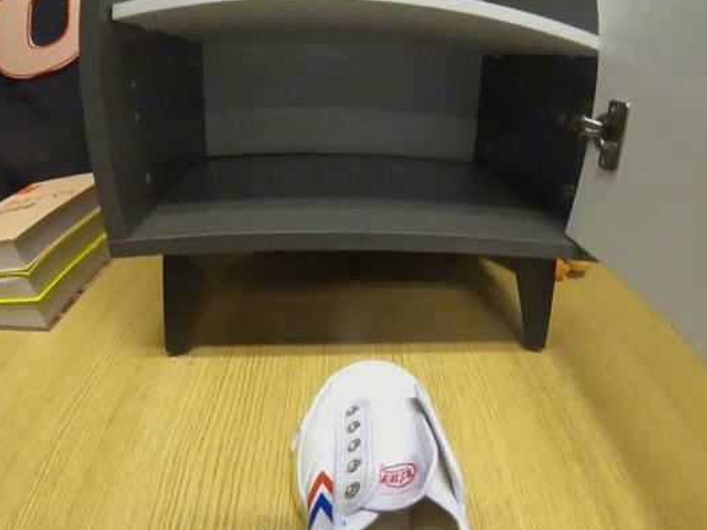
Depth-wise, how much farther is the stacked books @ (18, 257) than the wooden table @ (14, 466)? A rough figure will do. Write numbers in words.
one hundred nineteen millimetres
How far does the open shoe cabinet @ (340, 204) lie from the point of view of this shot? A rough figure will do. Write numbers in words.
three hundred twenty-seven millimetres
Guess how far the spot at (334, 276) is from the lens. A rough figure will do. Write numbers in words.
four hundred sixty-eight millimetres
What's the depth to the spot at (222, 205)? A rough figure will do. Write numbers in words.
three hundred nineteen millimetres
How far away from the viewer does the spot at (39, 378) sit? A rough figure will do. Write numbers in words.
three hundred two millimetres
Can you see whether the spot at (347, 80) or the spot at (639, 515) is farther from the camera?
the spot at (347, 80)
